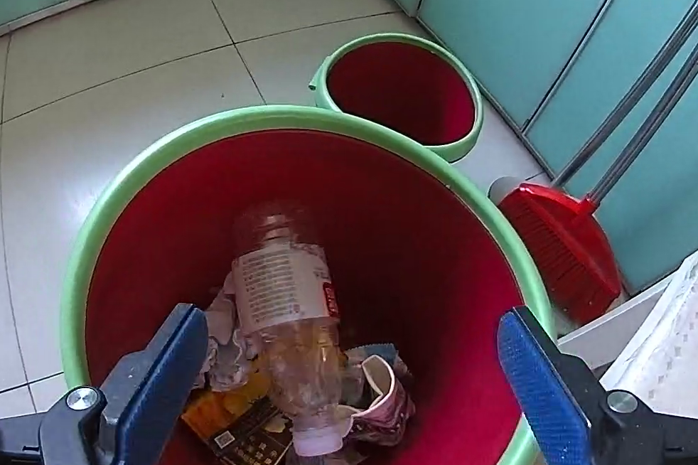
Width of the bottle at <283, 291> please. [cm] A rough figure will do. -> 5 cm wide.
